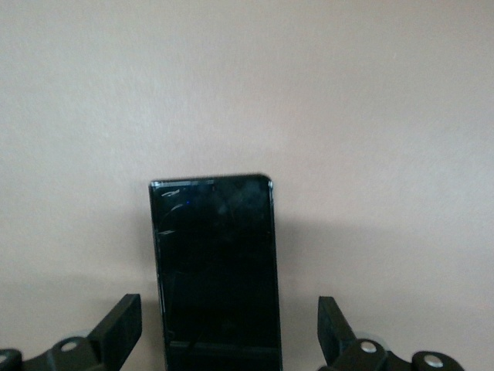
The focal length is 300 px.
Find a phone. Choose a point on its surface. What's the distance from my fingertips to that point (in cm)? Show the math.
Where the fingertips would meet: at (230, 302), depth ≈ 16.4 cm
Phone: at (213, 223), depth ≈ 17.4 cm
Forward = object depth − fingertip depth = 17.4 − 16.4 = 1.0 cm
Right of the fingertips ≈ -1.1 cm
Down from the fingertips ≈ -4.2 cm
Distance = √(forward² + right² + down²) = √(1.0² + (-1.1)² + (-4.2)²) = 4.5 cm
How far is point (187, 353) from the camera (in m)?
0.18
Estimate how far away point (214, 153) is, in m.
0.18
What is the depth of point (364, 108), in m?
0.20
